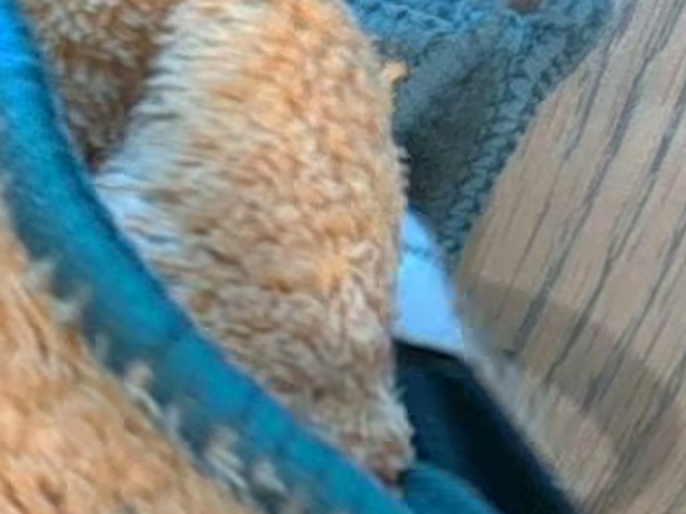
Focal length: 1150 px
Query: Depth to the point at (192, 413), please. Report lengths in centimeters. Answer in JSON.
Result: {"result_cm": 6.9}
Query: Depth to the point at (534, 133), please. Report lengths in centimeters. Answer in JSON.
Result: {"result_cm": 13.5}
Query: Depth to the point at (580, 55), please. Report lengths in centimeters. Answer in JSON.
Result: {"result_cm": 13.1}
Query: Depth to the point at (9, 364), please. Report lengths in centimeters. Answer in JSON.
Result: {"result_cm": 6.9}
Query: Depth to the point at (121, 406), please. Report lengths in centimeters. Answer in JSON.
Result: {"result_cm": 6.9}
